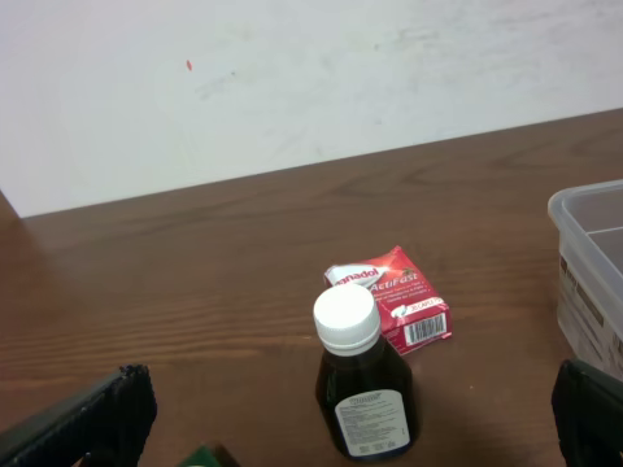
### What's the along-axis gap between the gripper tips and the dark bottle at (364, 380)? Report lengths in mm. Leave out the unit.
83

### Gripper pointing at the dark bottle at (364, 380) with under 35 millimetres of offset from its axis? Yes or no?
No

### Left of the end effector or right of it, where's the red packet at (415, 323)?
right

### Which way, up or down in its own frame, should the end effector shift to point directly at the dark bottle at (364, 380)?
down

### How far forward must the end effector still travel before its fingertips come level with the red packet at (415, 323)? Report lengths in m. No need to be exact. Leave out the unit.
0.16

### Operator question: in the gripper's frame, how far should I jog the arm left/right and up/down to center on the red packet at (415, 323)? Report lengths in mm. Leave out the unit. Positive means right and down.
[51, 112]

